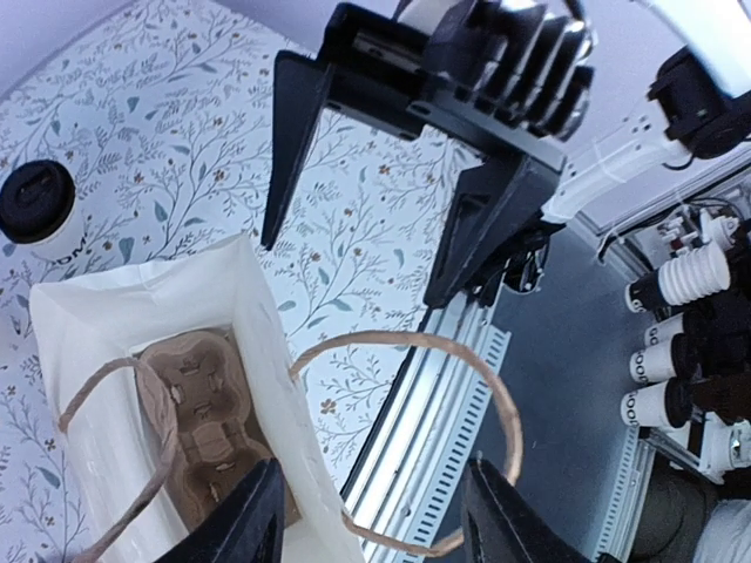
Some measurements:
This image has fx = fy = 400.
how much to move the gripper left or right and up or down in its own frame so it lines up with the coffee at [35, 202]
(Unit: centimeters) It's 30.9 centimeters to the left and 3.1 centimeters up.
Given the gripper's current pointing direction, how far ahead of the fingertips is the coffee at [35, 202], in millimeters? That'd be 211 millimeters.
